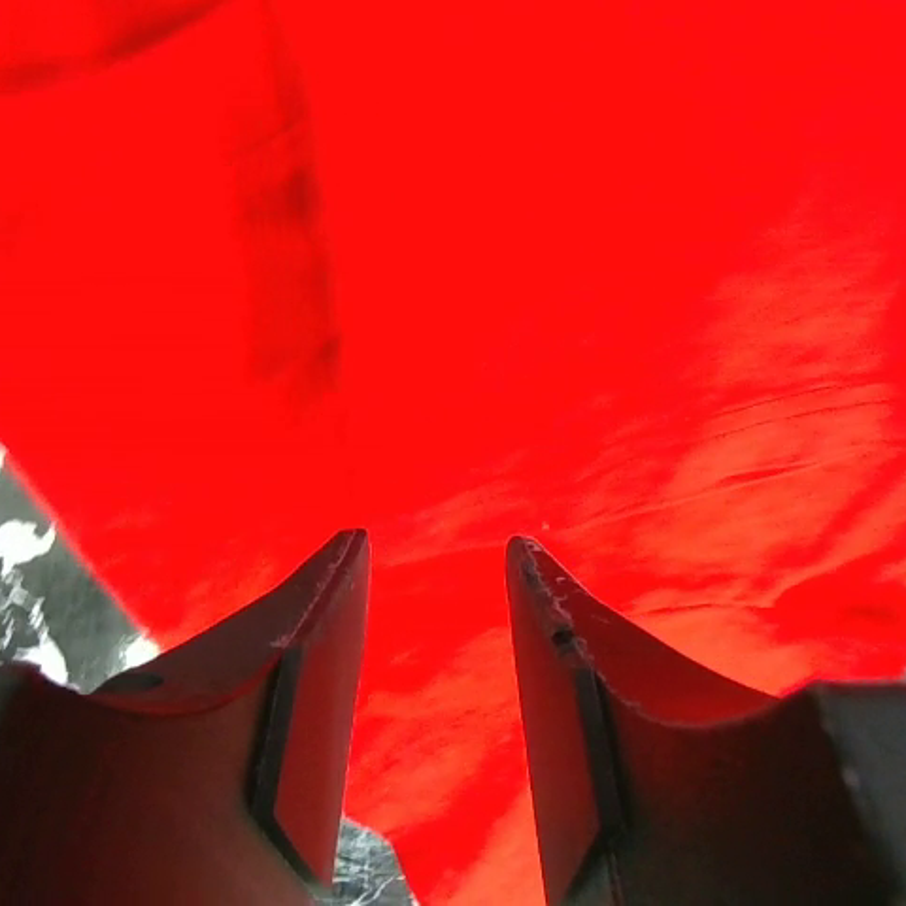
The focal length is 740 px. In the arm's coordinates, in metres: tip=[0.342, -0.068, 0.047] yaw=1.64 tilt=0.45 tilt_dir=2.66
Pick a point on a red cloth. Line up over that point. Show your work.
Red cloth: pixel (693, 274)
Going straight down, the gripper lands at: (407, 482)
Gap right in the picture ≈ 0.066 m
Gap up in the picture ≈ 0.047 m
Picture right, in the arm's axes = (cos(yaw), sin(yaw)) = (cos(1.64), sin(1.64)) = (-0.069, 0.998)
Picture up, in the arm's axes = (-sin(yaw), cos(yaw)) = (-0.998, -0.069)
Move = gap right × picture right + gap up × picture up = 0.066 × (-0.069, 0.998) + 0.047 × (-0.998, -0.069) = (-0.051, 0.063) m
Goal = tip + move = (0.342, -0.068) + (-0.051, 0.063) = (0.291, -0.005) m
Length of the move = √((-0.051)² + 0.063²) = 0.081 m
Lined up to begin with (within 0.02 m)? 0.081 ≥ 0.02, so no
